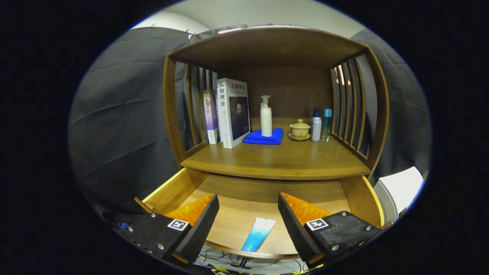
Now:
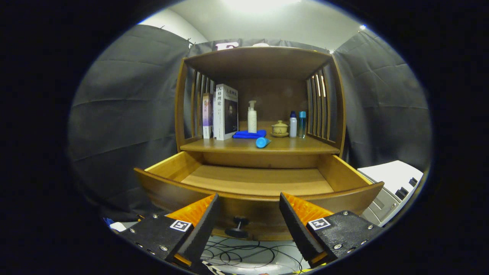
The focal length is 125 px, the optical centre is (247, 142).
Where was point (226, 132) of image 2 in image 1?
[234, 137]
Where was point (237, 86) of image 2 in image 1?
[246, 77]
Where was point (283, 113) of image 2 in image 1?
[304, 107]
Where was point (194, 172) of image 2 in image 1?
[200, 185]
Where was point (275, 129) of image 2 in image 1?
[294, 131]
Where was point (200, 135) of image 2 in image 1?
[205, 141]
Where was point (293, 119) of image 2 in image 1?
[317, 119]
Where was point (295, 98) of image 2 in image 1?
[319, 90]
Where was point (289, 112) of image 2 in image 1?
[311, 108]
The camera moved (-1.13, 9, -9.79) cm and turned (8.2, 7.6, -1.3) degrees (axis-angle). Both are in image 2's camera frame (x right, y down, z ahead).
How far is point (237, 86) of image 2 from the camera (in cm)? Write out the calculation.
In image 1: (246, 77)
Lens distortion: too large to triangulate
Estimated depth ≈ 65.2 cm
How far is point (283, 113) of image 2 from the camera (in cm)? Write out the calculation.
In image 1: (304, 107)
Lens distortion: too large to triangulate
Estimated depth ≈ 65.1 cm
